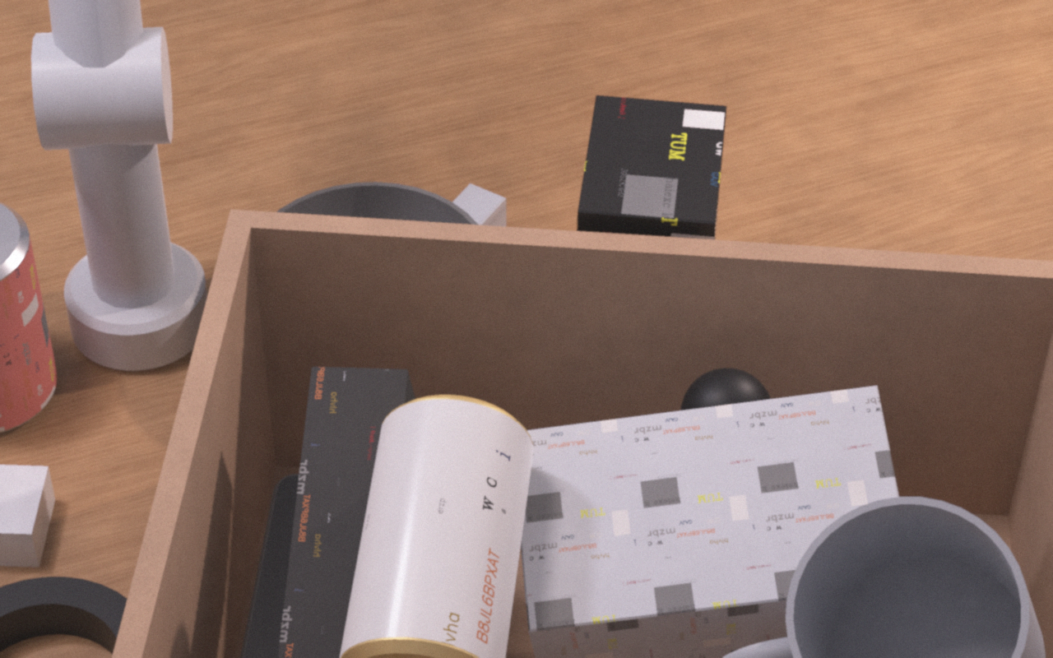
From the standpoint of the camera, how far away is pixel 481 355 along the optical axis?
3.672ft

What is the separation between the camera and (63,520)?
3.827 feet

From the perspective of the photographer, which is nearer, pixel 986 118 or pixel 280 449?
pixel 280 449

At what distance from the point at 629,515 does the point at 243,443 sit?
209mm

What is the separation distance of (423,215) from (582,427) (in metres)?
0.297

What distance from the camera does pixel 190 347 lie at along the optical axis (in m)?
1.245

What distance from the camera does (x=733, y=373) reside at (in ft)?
3.439

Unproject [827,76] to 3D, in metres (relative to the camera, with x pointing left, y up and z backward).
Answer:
(-0.187, 0.157, -1.425)

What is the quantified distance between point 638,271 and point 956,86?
0.427 metres

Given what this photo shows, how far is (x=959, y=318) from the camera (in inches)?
42.29

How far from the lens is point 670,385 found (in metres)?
1.123

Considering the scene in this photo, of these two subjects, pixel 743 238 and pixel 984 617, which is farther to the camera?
pixel 743 238

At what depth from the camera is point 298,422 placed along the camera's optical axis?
116.5 centimetres

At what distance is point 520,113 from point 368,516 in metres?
0.500

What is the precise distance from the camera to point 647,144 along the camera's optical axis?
1109mm

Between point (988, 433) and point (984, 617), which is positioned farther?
point (988, 433)

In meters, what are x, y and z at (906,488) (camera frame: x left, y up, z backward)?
(-0.192, -0.081, -1.161)
